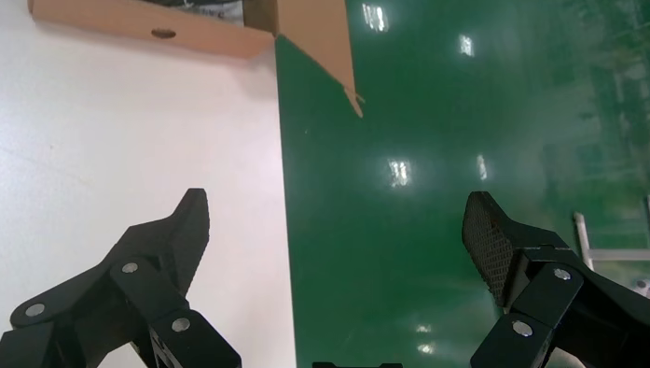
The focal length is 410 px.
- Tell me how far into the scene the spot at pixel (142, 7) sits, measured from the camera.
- About 11.6 in.
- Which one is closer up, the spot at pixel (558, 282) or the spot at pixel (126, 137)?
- I'd say the spot at pixel (558, 282).
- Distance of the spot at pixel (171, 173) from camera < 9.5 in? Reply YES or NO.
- NO
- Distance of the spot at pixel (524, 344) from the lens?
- Depth: 3.2 in.
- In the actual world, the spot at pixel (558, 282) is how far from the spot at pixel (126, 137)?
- My estimate is 12.3 in.
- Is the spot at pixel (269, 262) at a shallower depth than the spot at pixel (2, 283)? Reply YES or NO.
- NO
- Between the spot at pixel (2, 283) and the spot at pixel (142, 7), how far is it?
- approx 8.5 in
